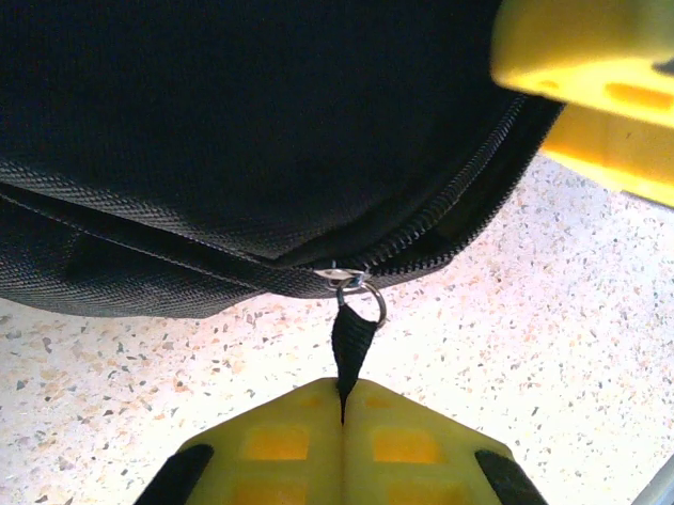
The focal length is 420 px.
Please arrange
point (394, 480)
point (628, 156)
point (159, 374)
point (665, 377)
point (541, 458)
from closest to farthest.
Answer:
point (394, 480), point (628, 156), point (159, 374), point (541, 458), point (665, 377)

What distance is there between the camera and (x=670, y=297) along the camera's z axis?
0.807ft

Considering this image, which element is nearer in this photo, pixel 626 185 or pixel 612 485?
pixel 626 185

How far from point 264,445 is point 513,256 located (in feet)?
0.537

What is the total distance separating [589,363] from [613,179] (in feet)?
0.466

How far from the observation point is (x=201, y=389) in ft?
0.482

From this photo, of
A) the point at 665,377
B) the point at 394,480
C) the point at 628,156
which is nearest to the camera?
the point at 394,480

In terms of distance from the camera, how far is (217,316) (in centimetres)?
14.8

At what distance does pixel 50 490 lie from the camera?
13.1 cm

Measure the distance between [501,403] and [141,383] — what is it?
16.0 centimetres

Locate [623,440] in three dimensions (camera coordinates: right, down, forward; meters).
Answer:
(0.163, 0.107, 0.235)

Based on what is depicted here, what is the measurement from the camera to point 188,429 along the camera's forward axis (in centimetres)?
14.6

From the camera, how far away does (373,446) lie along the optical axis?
67 mm

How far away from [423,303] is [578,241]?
0.099 meters

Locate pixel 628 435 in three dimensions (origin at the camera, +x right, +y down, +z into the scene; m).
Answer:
(0.167, 0.105, 0.236)

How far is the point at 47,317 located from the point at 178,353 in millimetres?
41

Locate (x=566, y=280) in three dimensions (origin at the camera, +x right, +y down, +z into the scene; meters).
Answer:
(0.118, 0.014, 0.213)

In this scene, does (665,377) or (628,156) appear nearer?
(628,156)

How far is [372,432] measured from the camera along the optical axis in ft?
0.225

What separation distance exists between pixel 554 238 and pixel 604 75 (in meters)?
0.164

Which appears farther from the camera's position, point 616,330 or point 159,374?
point 616,330

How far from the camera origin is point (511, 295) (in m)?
0.199

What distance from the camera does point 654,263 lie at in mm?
239
